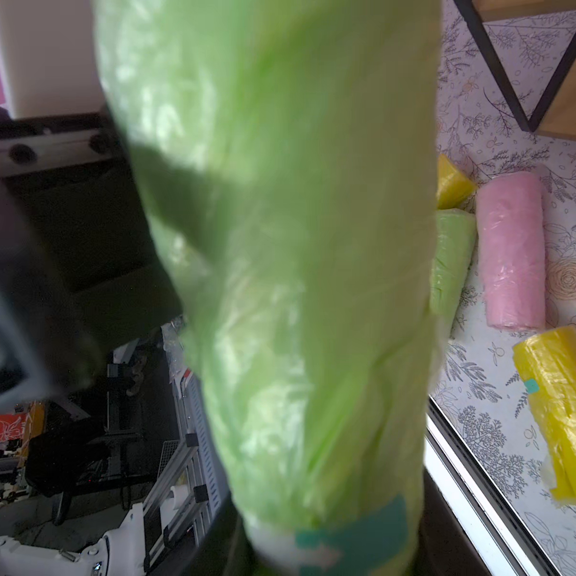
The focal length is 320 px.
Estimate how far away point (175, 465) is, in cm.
74.7
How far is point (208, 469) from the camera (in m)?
0.676
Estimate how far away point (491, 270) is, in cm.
31.2
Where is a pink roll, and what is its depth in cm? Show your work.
Position in the image: (510, 233)
Opposite edges: (509, 174), (511, 330)
Size in pixels = √((511 − 509)² + (330 − 174)²) = 156 px
Physical size ≈ 14.5 cm
Distance from the camera = focal length × physical size ÷ size in pixels = 320 × 14.5 ÷ 156 = 29.7 cm
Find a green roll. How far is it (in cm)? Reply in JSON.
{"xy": [456, 224], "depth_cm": 35.0}
